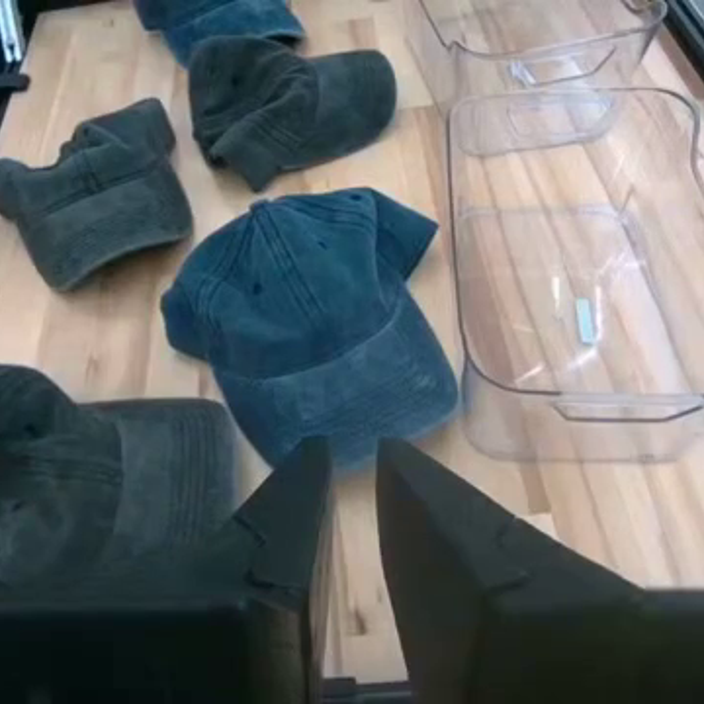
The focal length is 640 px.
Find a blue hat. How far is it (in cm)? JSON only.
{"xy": [290, 306], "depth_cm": 43.2}
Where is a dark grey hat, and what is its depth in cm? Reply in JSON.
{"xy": [290, 110], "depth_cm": 57.5}
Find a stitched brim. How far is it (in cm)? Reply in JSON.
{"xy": [376, 394], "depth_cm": 41.3}
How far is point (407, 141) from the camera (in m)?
0.603
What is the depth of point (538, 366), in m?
0.454
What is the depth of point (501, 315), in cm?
48.2
